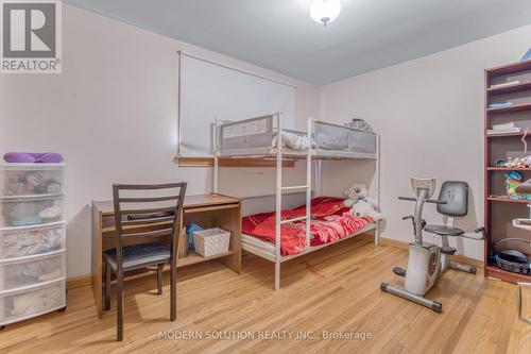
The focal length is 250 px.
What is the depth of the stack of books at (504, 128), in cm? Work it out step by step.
Endpoints: (487, 130), (521, 127)
Real size ≈ 32.5 cm
Size in the image = √((521 − 487)² + (130 − 127)²) = 34 px
Distance from the camera = focal length × real size / size in the image = 250 × 32.5 / 34 = 239.0 cm
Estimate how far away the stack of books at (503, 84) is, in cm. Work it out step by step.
Endpoints: (489, 87), (520, 82)
Real size ≈ 29.6 cm
Size in the image = √((520 − 489)² + (87 − 82)²) = 31 px
Distance from the camera = focal length × real size / size in the image = 250 × 29.6 / 31 = 238.7 cm
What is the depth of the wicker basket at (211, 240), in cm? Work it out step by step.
Endpoints: (193, 242), (230, 242)
Real size ≈ 35.9 cm
Size in the image = 230 − 193 = 37 px
Distance from the camera = focal length × real size / size in the image = 250 × 35.9 / 37 = 242.6 cm
